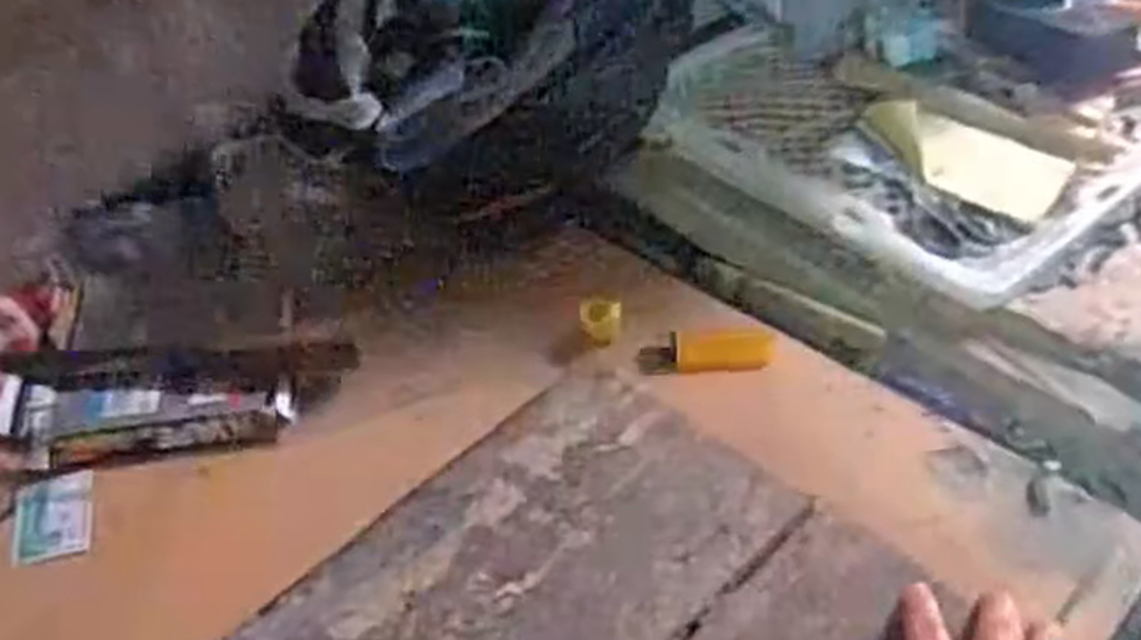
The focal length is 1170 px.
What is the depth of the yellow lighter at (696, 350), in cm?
77.4
